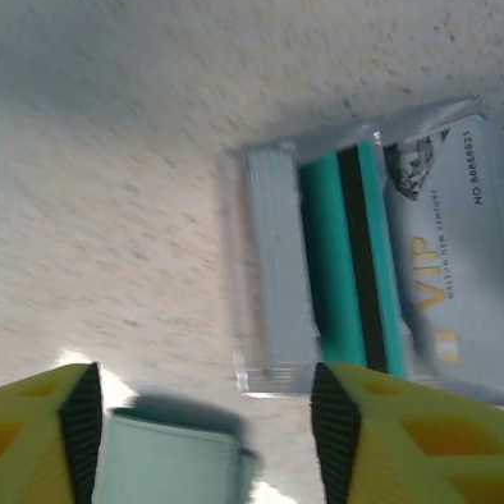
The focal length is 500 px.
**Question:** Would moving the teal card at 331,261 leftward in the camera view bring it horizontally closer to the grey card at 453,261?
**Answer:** no

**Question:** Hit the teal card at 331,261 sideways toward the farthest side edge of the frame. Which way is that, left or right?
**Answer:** left

